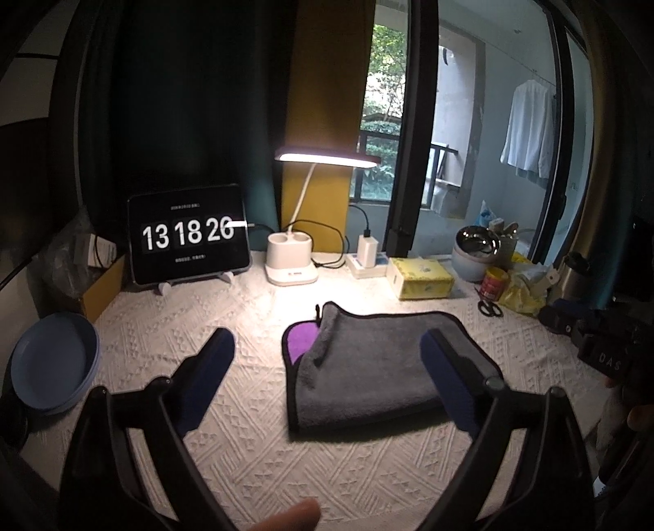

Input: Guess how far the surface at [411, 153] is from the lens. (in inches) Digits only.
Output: 24.0
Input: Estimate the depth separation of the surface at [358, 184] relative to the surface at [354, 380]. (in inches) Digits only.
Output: 80.8
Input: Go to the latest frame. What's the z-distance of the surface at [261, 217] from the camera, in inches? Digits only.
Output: 20.7
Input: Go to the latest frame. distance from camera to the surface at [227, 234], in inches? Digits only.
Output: 19.0
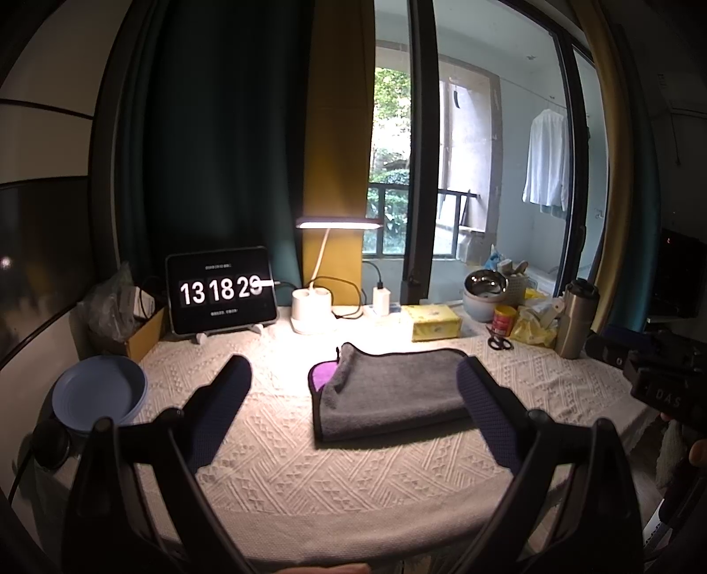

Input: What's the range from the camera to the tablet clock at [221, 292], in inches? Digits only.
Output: 22.1
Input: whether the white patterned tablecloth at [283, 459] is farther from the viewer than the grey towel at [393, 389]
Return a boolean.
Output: false
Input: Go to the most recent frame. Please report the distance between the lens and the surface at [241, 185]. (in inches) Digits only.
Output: 21.9
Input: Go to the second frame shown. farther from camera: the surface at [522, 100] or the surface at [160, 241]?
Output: surface at [522, 100]
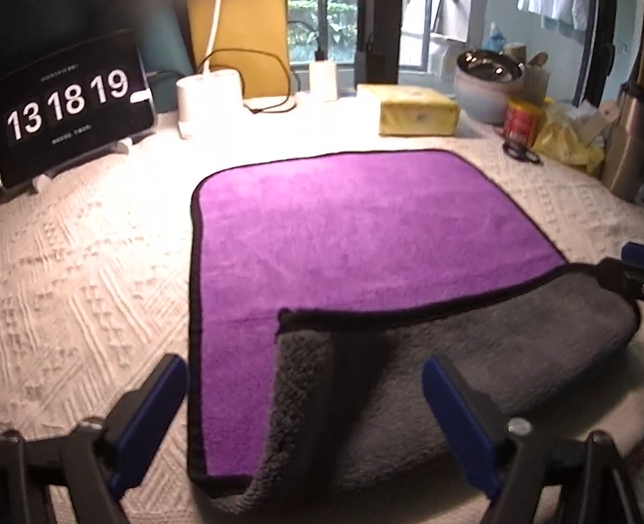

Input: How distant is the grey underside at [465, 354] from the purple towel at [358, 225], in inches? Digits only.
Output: 5.1
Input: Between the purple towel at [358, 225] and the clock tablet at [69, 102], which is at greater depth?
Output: clock tablet
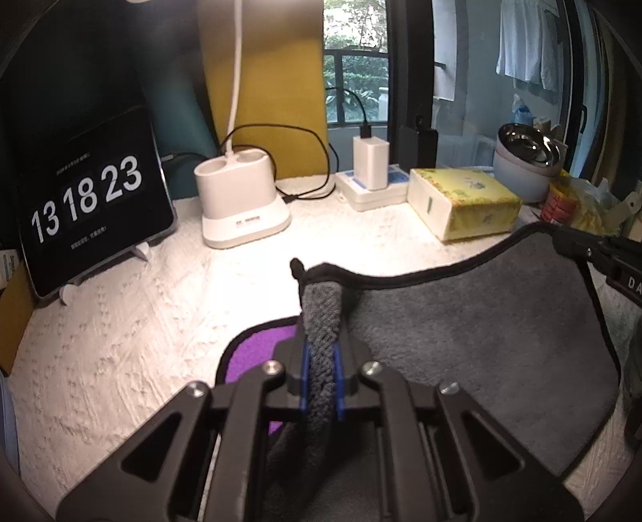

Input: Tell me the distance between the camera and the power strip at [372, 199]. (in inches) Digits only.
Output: 11.3
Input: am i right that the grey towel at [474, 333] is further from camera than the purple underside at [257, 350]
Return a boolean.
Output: false
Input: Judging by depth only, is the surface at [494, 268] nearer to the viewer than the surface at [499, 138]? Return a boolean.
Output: true
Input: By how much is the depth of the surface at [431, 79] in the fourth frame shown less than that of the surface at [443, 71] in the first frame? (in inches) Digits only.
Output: 62.8
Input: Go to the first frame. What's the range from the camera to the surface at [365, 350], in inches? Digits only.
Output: 13.5
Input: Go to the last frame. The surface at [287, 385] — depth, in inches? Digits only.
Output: 2.9
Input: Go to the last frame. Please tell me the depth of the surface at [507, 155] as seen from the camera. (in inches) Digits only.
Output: 10.5
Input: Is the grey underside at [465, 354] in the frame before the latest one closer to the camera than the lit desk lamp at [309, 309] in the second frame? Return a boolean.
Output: true
